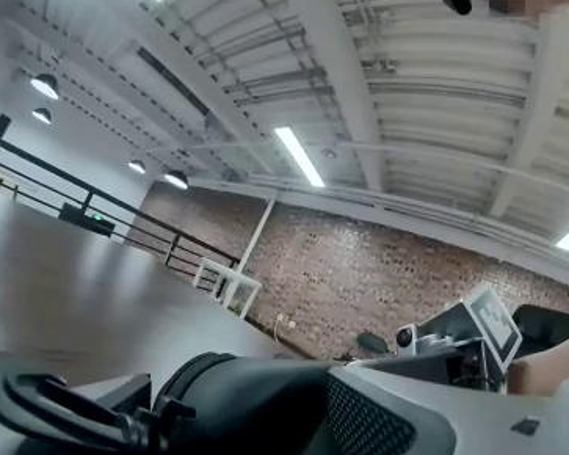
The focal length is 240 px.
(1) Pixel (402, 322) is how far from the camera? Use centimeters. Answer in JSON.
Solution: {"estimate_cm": 311}
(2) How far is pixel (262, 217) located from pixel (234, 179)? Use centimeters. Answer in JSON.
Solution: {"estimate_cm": 134}
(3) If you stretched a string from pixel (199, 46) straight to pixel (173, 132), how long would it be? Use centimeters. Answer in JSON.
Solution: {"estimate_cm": 245}
